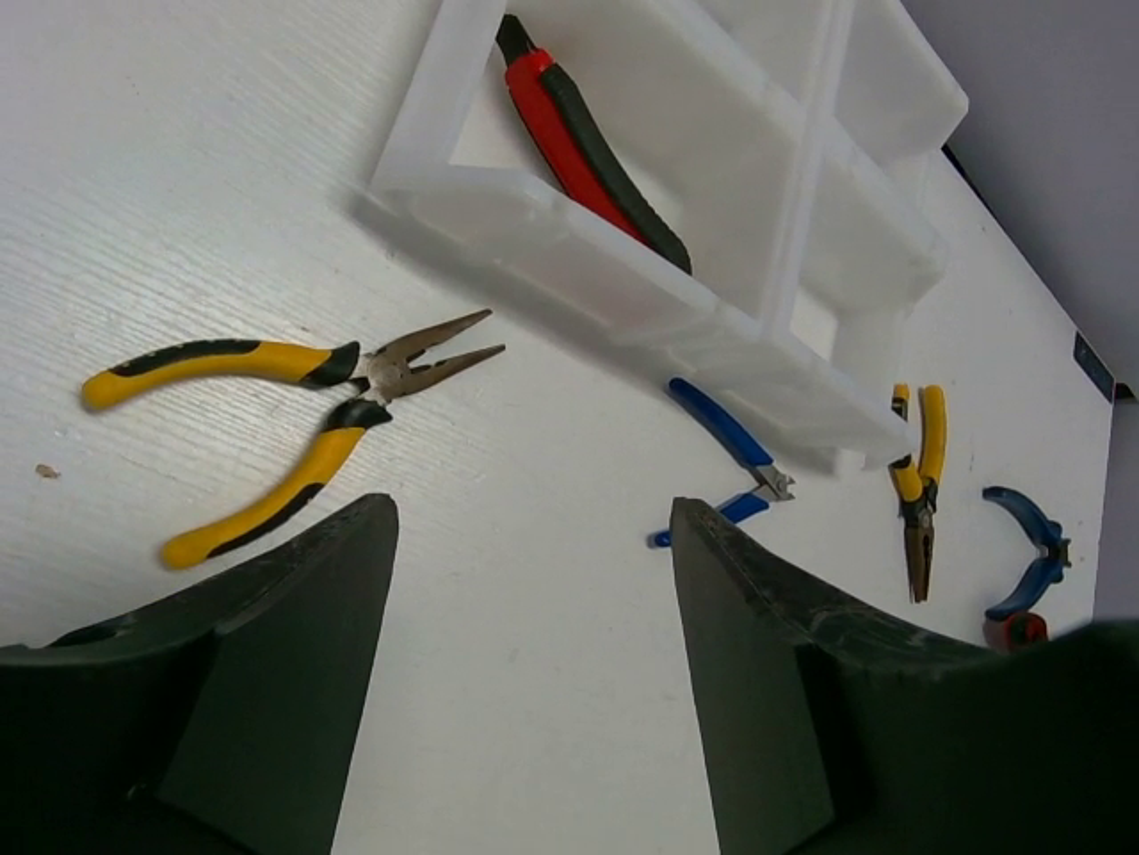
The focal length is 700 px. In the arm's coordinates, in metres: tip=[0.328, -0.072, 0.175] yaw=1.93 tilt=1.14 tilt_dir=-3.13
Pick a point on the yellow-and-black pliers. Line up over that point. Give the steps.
Yellow-and-black pliers: at (324, 460)
Where the gripper would land: (306, 519)
Error right in the image ≈ 0.002 m
Error up in the image ≈ 0.023 m
Image right, in the arm's axes = (cos(yaw), sin(yaw)) = (cos(1.93), sin(1.93)) = (-0.352, 0.936)
Image up, in the arm's axes = (-sin(yaw), cos(yaw)) = (-0.936, -0.352)
Move = error right × image right + error up × image up = 0.002 × (-0.352, 0.936) + 0.023 × (-0.936, -0.352) = (-0.022, -0.006) m
New position = tip + move = (0.328, -0.072) + (-0.022, -0.006) = (0.306, -0.078) m
Length of the move = √((-0.022)² + (-0.006)²) = 0.023 m
Lined up to begin with (within 0.02 m)? 0.023 ≥ 0.02, so no
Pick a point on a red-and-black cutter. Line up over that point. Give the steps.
Red-and-black cutter: at (579, 141)
Where the gripper would land: (306, 519)
Error right in the image ≈ 0.102 m
Error up in the image ≈ 0.174 m
Image right, in the arm's axes = (cos(yaw), sin(yaw)) = (cos(1.93), sin(1.93)) = (-0.352, 0.936)
Image up, in the arm's axes = (-sin(yaw), cos(yaw)) = (-0.936, -0.352)
Move = error right × image right + error up × image up = 0.102 × (-0.352, 0.936) + 0.174 × (-0.936, -0.352) = (-0.199, 0.034) m
New position = tip + move = (0.328, -0.072) + (-0.199, 0.034) = (0.129, -0.038) m
Length of the move = √((-0.199)² + 0.034²) = 0.202 m
Lined up to begin with (within 0.02 m)? 0.202 ≥ 0.02, so no
